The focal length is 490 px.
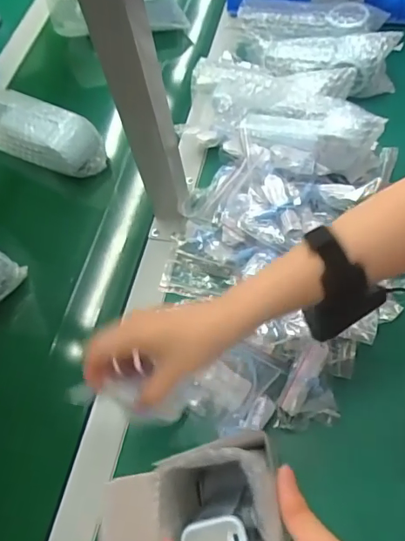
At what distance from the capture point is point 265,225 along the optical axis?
0.53m

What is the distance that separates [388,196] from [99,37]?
0.860ft

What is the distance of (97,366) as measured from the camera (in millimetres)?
374

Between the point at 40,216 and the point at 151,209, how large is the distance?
34.9 cm

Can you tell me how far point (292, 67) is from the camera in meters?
0.65

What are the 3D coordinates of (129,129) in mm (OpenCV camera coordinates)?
(-72, -139, 477)

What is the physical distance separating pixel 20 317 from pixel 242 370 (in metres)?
0.31

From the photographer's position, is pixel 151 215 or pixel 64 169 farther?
pixel 64 169

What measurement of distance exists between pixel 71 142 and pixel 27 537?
0.52m

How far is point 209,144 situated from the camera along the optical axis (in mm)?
635

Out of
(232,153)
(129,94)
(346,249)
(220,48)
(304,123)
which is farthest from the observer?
(220,48)

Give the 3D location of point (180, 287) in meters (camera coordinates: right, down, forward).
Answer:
(-0.025, 0.019, 0.557)

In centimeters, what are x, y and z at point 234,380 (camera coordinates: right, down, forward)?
(3.2, 10.9, 49.0)

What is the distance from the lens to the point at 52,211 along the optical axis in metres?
0.83

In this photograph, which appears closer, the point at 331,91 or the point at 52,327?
the point at 331,91

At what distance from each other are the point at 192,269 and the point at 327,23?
39.7 cm

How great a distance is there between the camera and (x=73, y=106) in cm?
89.9

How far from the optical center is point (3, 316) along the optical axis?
0.61m

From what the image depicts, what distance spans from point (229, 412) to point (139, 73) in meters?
0.33

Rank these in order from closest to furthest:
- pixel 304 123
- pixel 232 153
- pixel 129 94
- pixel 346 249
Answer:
pixel 346 249, pixel 129 94, pixel 304 123, pixel 232 153

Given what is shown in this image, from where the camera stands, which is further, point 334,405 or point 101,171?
point 101,171

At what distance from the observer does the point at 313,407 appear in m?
0.46

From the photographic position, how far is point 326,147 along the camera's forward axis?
0.55 metres
